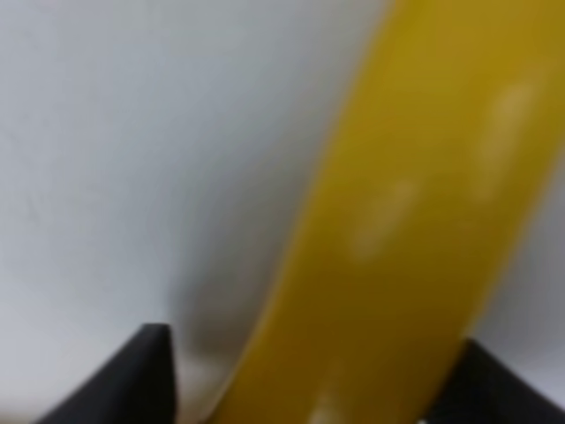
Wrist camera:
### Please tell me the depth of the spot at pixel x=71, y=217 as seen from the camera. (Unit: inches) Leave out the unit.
5.0

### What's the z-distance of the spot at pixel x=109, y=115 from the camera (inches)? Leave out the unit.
4.6

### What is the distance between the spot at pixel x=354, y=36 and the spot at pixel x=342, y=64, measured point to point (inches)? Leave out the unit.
0.2

